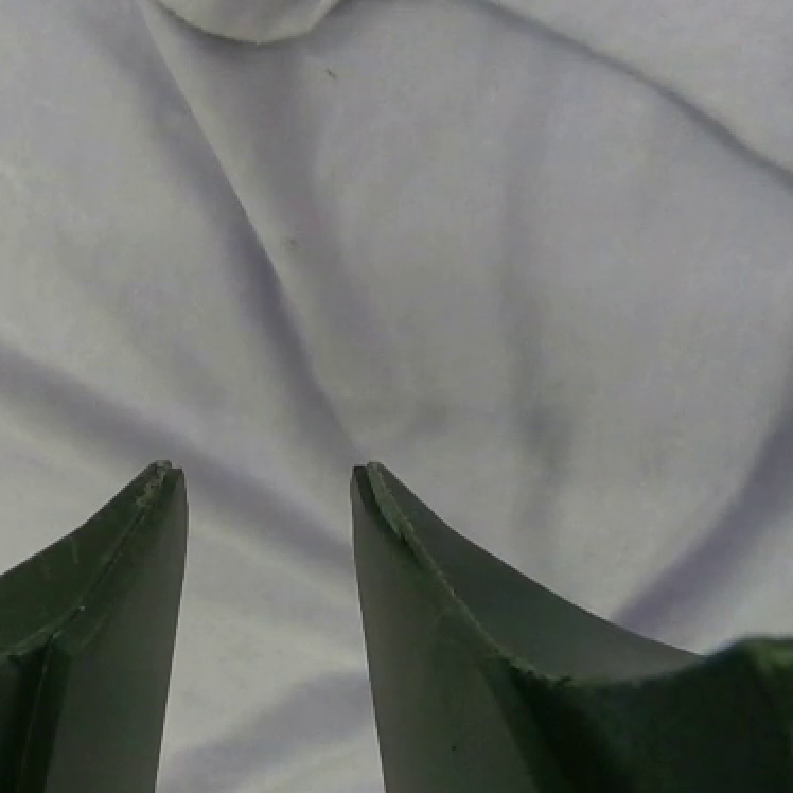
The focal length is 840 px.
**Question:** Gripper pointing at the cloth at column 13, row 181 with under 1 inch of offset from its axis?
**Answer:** No

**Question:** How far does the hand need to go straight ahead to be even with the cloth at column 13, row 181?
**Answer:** About 7.3 centimeters

